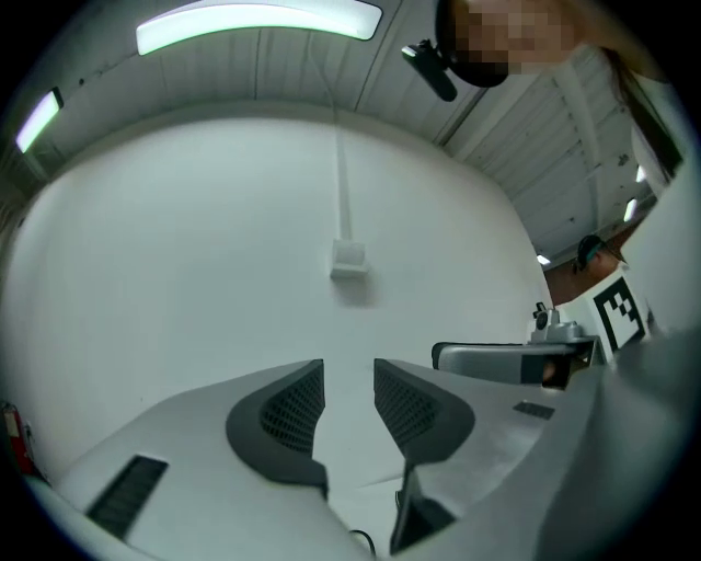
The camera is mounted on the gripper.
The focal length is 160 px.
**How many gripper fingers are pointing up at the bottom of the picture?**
There are two gripper fingers.

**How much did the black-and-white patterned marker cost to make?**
I can't tell the cost of the marker from a photo.

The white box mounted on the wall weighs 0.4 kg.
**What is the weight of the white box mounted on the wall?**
0.4 kg

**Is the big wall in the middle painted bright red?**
No, it's white.

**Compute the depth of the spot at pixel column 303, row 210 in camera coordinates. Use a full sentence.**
The spot at pixel column 303, row 210 appears at a camera distance of 44.2 centimeters.

